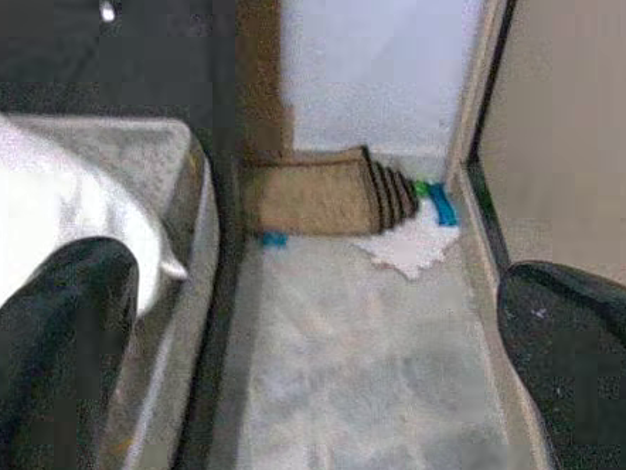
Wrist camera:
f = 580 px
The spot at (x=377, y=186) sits 47.0 inches from the camera.
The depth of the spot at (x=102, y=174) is 20.2 inches.
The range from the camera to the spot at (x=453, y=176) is 49.3 inches.
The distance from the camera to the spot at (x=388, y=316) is 41.1 inches.
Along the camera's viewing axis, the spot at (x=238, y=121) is 35.3 inches out.
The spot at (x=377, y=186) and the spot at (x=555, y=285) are 43.9 inches apart.
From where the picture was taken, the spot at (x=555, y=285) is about 3.5 inches away.
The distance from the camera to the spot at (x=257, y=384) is 36.3 inches.
